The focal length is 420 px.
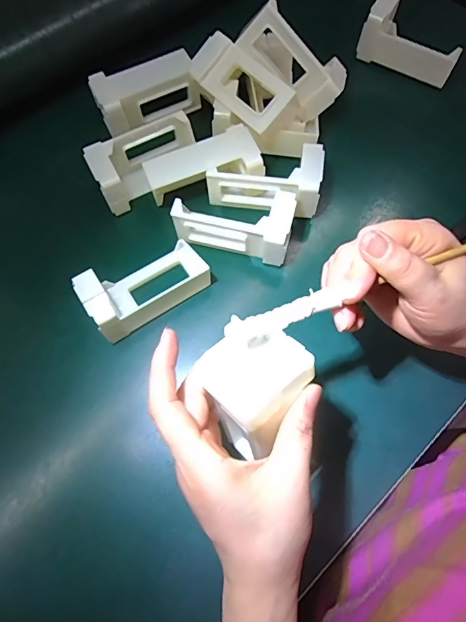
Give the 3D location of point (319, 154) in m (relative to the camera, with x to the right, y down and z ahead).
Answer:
(0.080, -0.146, 0.393)

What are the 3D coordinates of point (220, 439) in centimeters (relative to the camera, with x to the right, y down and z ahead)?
(-0.8, 8.7, 28.5)

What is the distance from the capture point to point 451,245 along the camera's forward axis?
0.856 feet

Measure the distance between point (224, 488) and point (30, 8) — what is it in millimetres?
488

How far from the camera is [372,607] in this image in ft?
0.763

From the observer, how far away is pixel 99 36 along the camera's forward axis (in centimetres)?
44.8

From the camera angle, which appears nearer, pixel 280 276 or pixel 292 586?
pixel 292 586

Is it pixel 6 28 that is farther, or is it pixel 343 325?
pixel 6 28

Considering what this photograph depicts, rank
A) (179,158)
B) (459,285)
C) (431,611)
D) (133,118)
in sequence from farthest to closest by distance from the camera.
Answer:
1. (133,118)
2. (179,158)
3. (459,285)
4. (431,611)

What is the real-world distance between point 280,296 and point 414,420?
159 millimetres

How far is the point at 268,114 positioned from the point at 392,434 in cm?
31.0

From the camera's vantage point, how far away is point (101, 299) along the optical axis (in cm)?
34.6

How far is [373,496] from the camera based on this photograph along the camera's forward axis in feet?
1.104

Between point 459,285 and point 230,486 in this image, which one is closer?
point 230,486

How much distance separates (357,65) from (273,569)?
1.735ft

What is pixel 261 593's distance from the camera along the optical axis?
8.71 inches

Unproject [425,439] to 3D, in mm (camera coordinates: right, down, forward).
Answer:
(159, 105, 347)

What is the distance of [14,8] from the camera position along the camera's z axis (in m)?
0.426

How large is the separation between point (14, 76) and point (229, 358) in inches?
16.17

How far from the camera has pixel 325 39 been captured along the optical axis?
1.766 ft

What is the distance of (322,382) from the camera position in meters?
0.369

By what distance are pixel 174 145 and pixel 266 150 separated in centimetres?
9.8

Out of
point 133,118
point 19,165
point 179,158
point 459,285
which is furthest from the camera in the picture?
point 19,165
